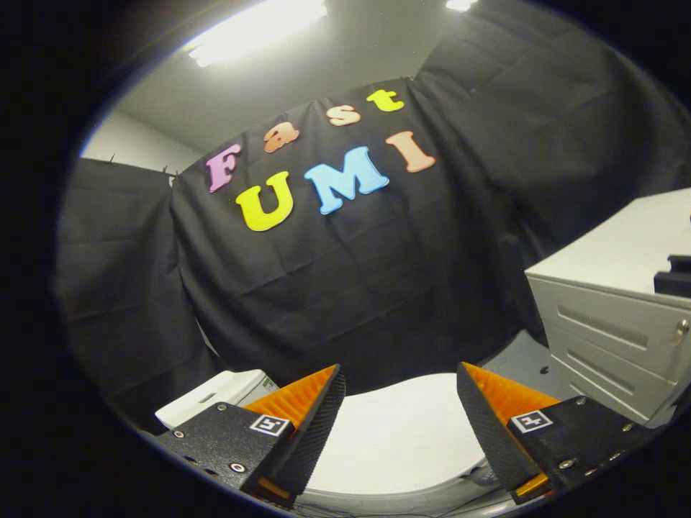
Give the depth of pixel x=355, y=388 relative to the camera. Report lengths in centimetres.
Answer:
Close to 103.2 cm.
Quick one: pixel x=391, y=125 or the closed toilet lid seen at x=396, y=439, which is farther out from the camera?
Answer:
Pixel x=391, y=125 lies farther out.
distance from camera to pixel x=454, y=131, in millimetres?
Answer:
Roughly 971 mm from the viewpoint.
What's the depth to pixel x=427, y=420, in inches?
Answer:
Approximately 12.7 in.
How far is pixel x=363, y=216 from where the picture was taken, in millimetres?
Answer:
I'd say 1084 mm.
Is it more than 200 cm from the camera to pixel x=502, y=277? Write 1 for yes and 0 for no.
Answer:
0
